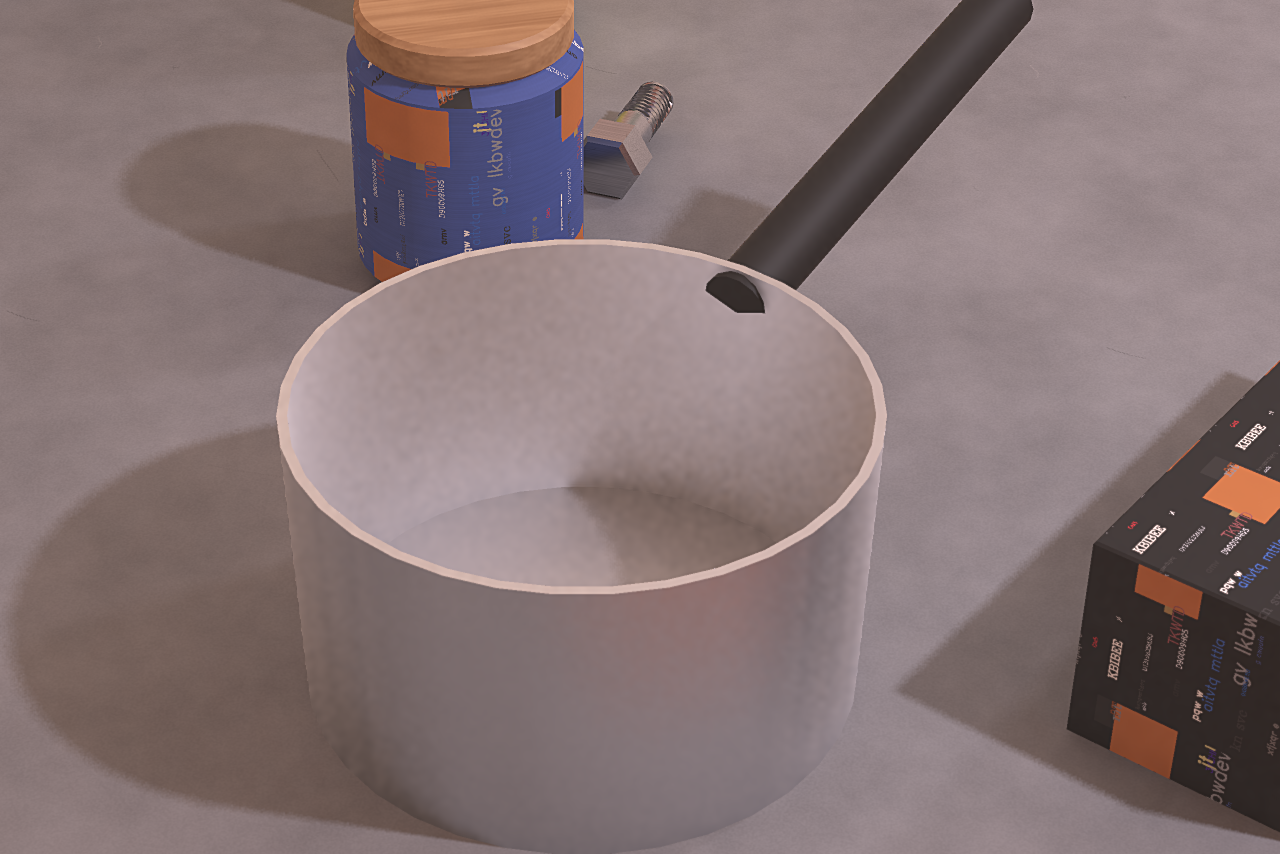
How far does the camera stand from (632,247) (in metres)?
0.803

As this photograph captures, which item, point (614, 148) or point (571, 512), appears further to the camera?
point (614, 148)

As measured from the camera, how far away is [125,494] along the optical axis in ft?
2.808

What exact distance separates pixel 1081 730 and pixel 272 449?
0.936 feet

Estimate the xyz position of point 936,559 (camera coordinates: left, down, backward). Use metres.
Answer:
(-0.094, 0.042, -0.834)

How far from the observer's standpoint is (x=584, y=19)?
1.128m

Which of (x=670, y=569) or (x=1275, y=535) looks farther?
(x=670, y=569)

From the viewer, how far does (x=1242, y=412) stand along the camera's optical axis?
2.554ft

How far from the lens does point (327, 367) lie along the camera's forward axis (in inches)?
30.33

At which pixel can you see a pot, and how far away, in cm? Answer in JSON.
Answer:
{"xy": [603, 482], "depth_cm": 85.4}

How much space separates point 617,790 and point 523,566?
4.95 inches

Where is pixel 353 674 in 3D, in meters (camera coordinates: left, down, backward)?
(0.079, 0.068, -0.723)

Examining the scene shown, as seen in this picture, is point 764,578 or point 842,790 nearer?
point 764,578

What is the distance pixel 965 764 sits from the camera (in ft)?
2.487

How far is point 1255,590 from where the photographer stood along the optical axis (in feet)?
2.335

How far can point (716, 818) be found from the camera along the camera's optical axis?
2.402 feet

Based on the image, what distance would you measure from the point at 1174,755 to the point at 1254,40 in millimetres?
466

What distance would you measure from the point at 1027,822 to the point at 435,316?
232 mm
